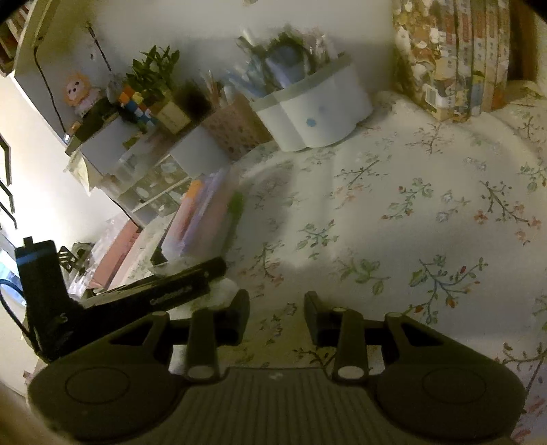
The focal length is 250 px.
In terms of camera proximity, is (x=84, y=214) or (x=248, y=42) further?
(x=84, y=214)

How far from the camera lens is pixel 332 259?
0.182 m

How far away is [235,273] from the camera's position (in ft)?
0.772

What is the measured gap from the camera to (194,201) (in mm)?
278

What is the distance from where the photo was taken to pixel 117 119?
1.248ft

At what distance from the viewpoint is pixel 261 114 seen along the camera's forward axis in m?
0.299

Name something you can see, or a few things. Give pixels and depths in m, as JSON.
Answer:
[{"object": "drawer cabinet", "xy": [154, 181], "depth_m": 0.393}, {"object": "tray", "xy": [202, 219], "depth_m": 0.254}]

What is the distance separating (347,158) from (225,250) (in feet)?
0.540

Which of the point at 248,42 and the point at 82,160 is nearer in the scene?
the point at 248,42

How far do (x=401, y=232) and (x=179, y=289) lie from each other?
16.2 centimetres

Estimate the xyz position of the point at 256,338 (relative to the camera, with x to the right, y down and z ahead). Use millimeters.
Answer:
(-14, 72, 173)

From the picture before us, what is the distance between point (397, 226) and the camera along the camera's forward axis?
168 mm

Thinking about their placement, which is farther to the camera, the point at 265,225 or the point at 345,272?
the point at 265,225

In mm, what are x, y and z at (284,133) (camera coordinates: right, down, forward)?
(12, -134, 311)

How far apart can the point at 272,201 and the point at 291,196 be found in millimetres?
24

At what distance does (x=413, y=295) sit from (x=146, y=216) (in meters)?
0.520

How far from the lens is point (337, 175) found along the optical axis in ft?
0.809

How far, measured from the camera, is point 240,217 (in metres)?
0.299
